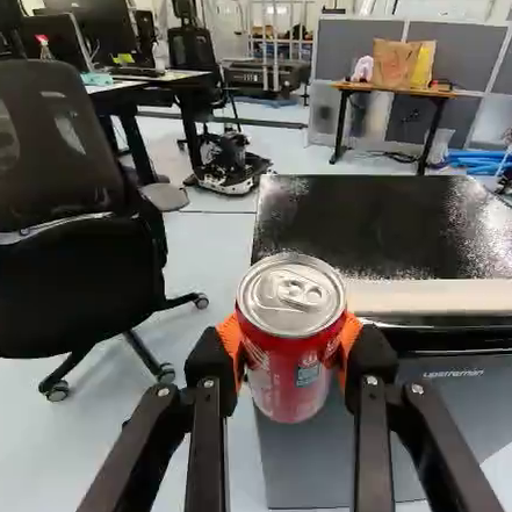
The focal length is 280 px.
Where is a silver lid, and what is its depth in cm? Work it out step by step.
Location: (291, 293)
Endpoints: (237, 295), (344, 295)
Size in the image = 344 - 237 = 107 px
Real size ≈ 5.5 cm
Depth = focal length · real size / size in the image = 280 · 5.5 / 107 = 14.4 cm
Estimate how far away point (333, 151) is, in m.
3.35
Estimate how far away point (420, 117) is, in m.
2.91
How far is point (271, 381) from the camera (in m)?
0.16
